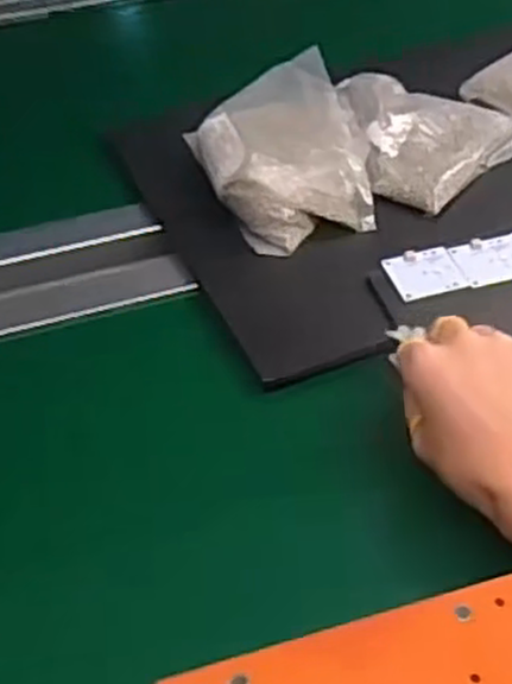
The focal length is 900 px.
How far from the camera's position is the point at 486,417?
433 millimetres

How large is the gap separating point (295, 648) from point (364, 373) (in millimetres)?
280

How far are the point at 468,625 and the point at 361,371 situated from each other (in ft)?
0.89

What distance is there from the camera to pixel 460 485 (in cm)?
43.8

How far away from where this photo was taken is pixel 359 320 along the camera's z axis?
2.002 feet

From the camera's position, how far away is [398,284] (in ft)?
1.99

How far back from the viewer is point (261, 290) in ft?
2.12

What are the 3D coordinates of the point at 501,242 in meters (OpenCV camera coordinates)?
(0.171, -0.068, 0.624)

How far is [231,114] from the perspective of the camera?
705 millimetres

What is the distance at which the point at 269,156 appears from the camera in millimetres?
654

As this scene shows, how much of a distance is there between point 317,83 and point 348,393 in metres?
0.26

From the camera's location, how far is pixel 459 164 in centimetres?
68.5

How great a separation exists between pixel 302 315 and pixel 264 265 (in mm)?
48

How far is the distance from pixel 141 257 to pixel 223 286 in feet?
0.26

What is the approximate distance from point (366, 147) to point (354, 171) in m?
0.04

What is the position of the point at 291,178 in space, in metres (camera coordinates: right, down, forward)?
(0.027, -0.113, 0.653)

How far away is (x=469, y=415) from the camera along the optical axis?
43.7cm

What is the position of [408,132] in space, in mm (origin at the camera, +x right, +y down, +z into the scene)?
(119, -160, 713)
